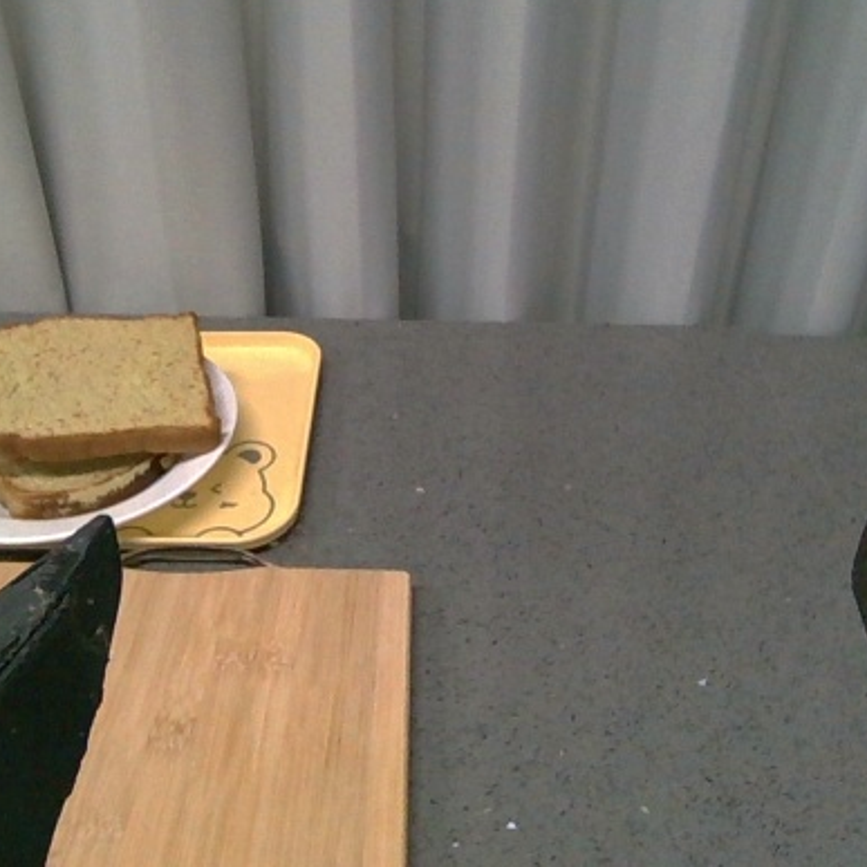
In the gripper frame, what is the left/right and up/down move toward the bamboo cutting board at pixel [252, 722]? 7.1 centimeters left, 26.8 centimeters down
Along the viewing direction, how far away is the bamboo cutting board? 38.6 centimeters
